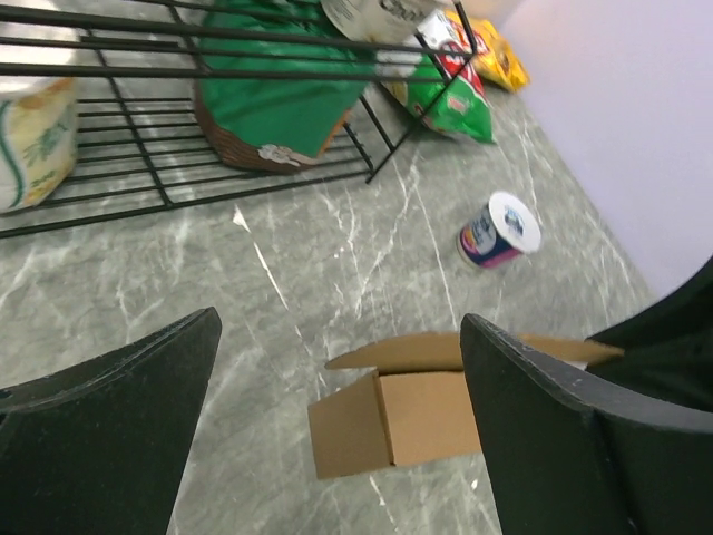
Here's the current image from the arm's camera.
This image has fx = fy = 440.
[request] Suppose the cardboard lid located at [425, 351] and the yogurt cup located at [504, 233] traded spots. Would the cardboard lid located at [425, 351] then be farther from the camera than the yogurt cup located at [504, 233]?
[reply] Yes.
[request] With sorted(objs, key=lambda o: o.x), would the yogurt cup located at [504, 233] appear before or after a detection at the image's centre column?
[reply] After.
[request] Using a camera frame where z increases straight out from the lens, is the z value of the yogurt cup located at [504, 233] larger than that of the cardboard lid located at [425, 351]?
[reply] Yes.
